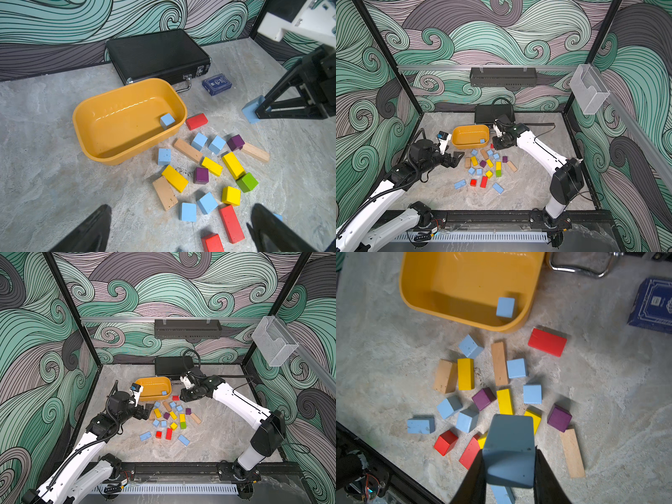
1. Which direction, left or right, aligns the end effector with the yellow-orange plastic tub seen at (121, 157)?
left
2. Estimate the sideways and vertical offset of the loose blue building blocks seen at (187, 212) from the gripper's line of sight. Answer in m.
0.01m right; 0.18m down
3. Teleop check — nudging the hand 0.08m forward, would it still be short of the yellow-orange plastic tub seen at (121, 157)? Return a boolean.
true
